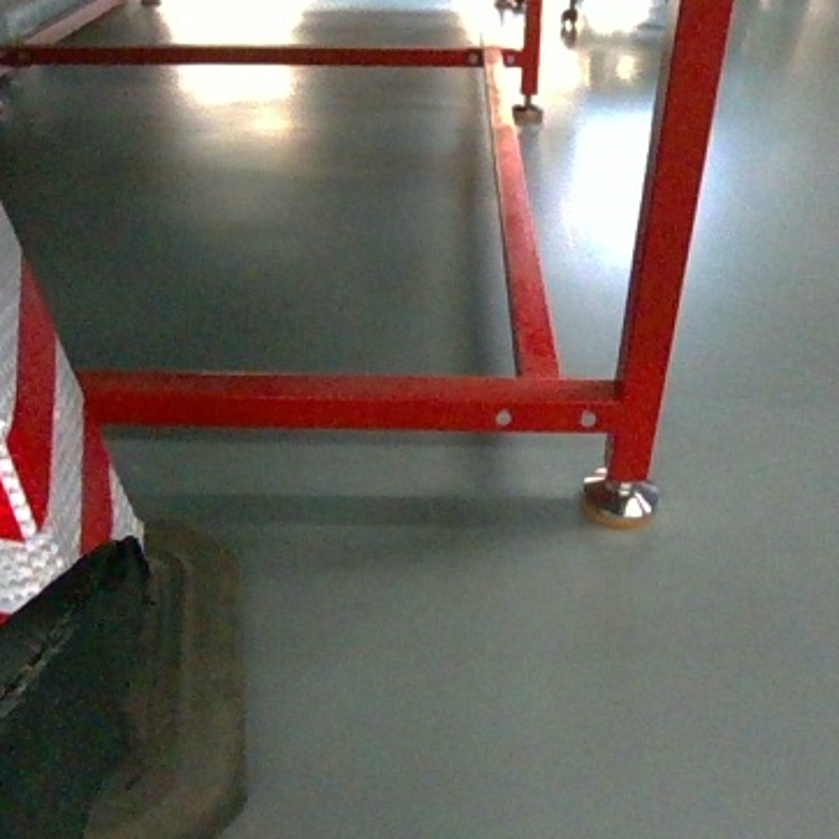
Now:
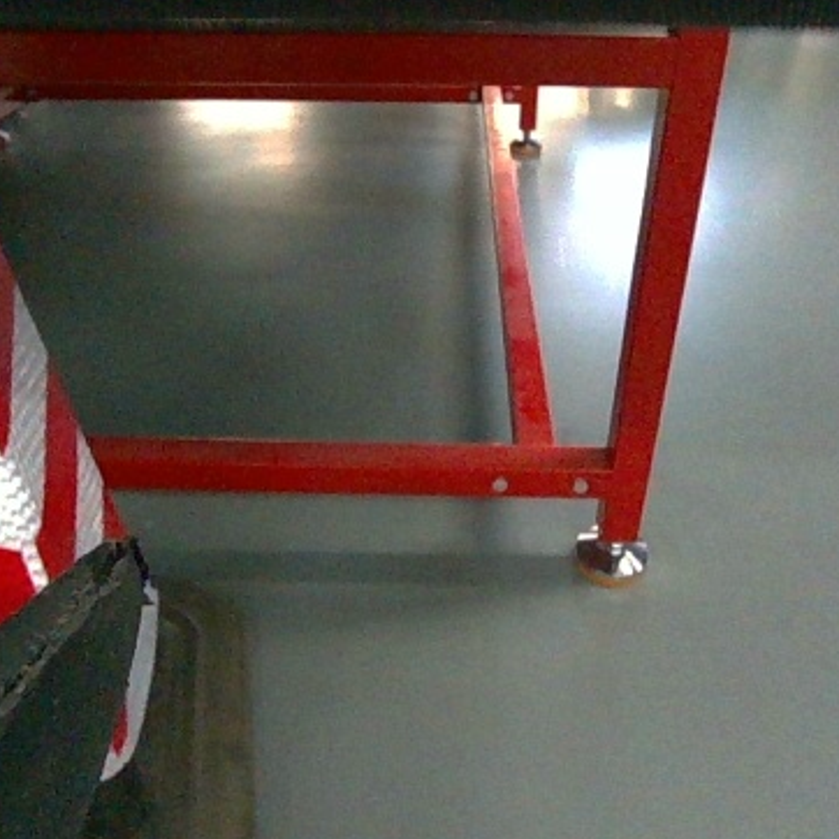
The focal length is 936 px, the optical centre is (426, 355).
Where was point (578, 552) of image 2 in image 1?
[584, 494]
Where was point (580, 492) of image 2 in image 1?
[588, 426]
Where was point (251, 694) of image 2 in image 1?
[241, 632]
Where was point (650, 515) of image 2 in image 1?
[659, 456]
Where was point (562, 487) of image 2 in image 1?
[568, 421]
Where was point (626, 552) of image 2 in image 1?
[635, 493]
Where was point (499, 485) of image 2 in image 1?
[502, 418]
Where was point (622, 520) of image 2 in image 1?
[630, 458]
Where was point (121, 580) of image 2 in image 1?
on the gripper
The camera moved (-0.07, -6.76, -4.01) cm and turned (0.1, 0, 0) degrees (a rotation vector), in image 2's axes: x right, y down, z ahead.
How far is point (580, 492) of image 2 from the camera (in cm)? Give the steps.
Same point in image 1: (588, 426)
Lens distortion: small
Corrected for the turn = (588, 426) rotated by (-0.1, 0, 0) degrees = (588, 428)
Parallax in y = 428 - 492 = -64 px
Pixels from centre = 428 - 355 = 73 px
Depth = (focal length * move down - pixels from centre * move ahead) / parallax = (936 * (-6.76) - 73 * (-4.01)) / (-64) = (-6327.36 - (-292.73)) / (-64) = -6034.63 / (-64) = 94.3 cm
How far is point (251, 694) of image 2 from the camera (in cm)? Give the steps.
Same point in image 1: (241, 632)
Lens distortion: small
Corrected for the turn = (241, 632) rotated by (-0.1, 0, 0) degrees = (241, 634)
Parallax in y = 634 - 694 = -60 px
Pixels from centre = 634 - 355 = 279 px
Depth = (focal length * move down - pixels from centre * move ahead) / parallax = (936 * (-6.76) - 279 * (-4.01)) / (-60) = (-6327.36 - (-1118.79)) / (-60) = -5208.57 / (-60) = 86.8 cm
